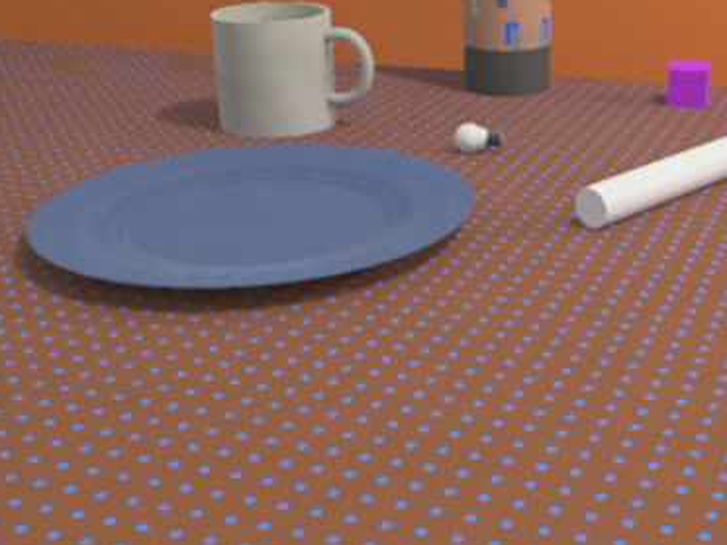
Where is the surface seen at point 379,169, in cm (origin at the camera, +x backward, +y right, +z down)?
(-82.1, 1.0, -6.8)

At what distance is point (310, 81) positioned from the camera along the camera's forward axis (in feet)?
3.090

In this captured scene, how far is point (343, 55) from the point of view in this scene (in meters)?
1.543

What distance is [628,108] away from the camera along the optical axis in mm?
985

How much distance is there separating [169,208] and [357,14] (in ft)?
2.574

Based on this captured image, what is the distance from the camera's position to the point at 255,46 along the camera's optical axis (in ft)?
3.027

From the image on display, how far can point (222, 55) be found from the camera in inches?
37.12

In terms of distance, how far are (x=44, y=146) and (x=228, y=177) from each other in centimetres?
19.1

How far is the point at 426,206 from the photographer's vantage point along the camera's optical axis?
74.6 cm

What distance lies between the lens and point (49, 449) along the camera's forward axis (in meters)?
0.523

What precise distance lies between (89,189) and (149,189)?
0.120 ft

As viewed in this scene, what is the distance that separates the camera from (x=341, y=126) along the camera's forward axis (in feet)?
3.181

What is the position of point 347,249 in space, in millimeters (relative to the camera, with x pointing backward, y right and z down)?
(-696, -8, -13)
